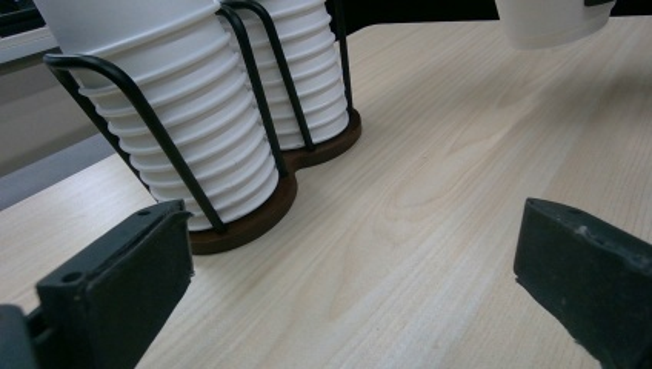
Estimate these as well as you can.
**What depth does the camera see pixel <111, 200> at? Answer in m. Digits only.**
0.298

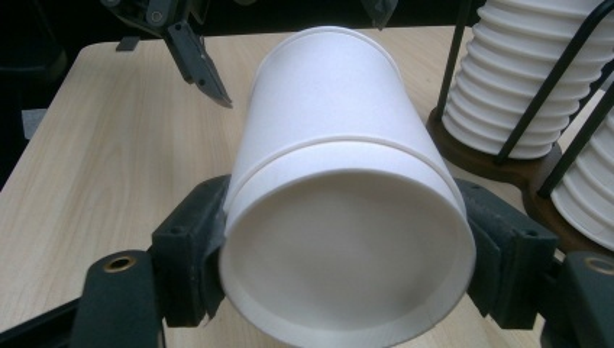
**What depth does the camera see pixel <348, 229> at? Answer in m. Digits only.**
0.064

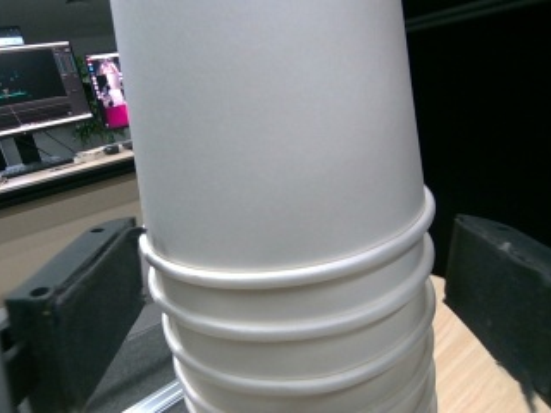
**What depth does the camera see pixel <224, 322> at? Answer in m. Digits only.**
0.072

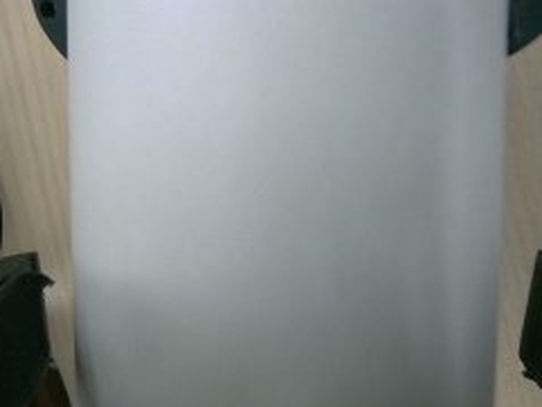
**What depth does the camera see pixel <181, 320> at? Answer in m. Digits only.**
0.052

